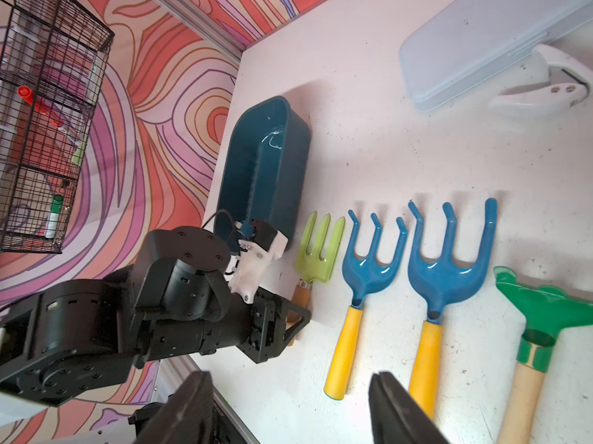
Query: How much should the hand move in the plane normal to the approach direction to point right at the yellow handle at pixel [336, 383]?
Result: 0.047 m right; 0.201 m down
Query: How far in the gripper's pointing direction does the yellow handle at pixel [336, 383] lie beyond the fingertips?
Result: roughly 0.148 m
